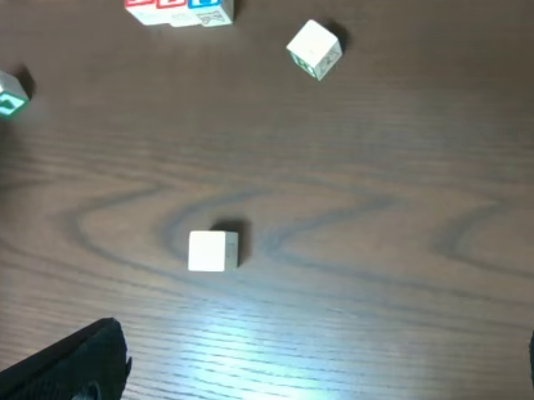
Under 64 centimetres from my fingertips to the red-lettered block located at (138, 1)? Yes or no?
yes
Exercise: find the lateral displacement from the fingertips to the pale block located at (212, 245).
Maybe 8.5 centimetres left.
What's the distance to the pale block located at (212, 245) from the camera position?
The depth is 31.9 centimetres.
